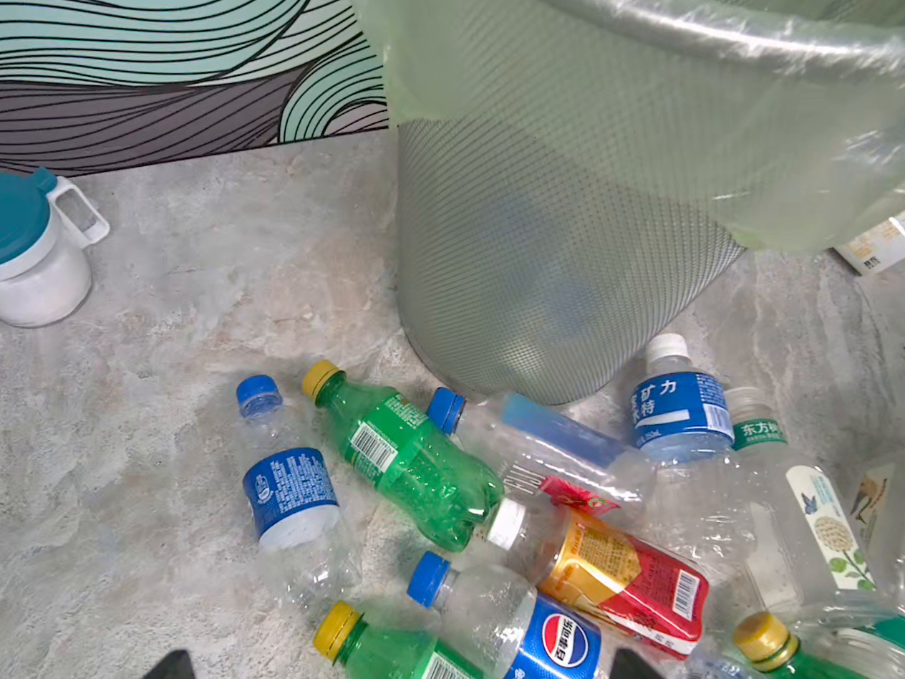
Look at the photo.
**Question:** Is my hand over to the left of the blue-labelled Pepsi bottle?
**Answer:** Yep

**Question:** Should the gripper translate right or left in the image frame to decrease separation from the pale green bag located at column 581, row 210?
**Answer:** Right

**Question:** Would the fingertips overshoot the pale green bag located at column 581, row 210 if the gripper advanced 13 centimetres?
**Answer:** Nope

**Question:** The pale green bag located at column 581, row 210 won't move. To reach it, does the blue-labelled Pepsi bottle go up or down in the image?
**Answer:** Up

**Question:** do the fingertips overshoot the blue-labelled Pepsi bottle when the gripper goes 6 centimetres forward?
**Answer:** Nope

